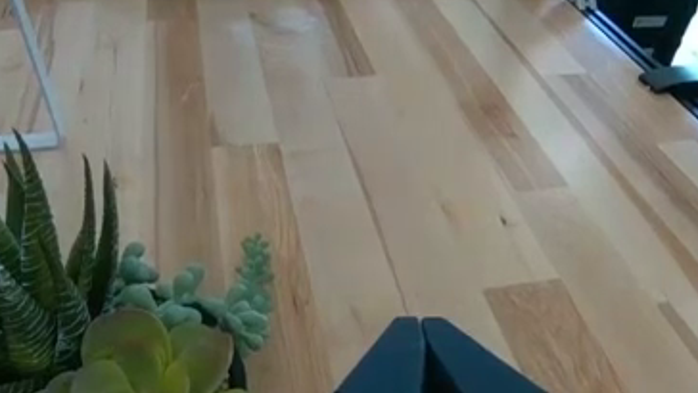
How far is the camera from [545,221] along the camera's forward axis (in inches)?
15.56

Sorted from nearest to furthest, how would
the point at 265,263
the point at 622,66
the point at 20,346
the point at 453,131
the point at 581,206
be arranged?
the point at 20,346 < the point at 265,263 < the point at 581,206 < the point at 453,131 < the point at 622,66

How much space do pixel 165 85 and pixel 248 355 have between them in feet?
0.908

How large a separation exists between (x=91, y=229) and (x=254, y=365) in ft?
0.407

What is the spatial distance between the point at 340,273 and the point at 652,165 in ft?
0.830

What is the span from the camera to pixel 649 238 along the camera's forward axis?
38.8 cm

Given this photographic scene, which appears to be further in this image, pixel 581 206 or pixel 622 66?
pixel 622 66

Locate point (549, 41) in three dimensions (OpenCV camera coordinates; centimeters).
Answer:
(19.1, -14.7, 59.7)

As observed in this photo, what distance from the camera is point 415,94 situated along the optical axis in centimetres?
50.9

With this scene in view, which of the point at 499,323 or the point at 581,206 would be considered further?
the point at 581,206

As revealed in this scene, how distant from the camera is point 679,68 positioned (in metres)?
0.547

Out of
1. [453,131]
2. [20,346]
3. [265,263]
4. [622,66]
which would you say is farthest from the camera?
[622,66]

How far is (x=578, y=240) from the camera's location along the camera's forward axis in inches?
15.09

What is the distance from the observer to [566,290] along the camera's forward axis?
350 mm

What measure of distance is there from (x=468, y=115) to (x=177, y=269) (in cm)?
25.7

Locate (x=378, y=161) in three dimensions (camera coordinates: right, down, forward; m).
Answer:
(0.021, -0.023, 0.437)

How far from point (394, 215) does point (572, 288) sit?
0.381ft

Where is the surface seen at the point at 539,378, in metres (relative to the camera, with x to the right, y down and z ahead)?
(0.096, 0.092, 0.304)

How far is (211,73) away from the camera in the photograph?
0.521 metres

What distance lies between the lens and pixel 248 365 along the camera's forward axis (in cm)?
30.4

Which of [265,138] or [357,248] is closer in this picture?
[357,248]

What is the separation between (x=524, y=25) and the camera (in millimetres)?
621

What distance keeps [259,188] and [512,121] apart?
20.7 cm
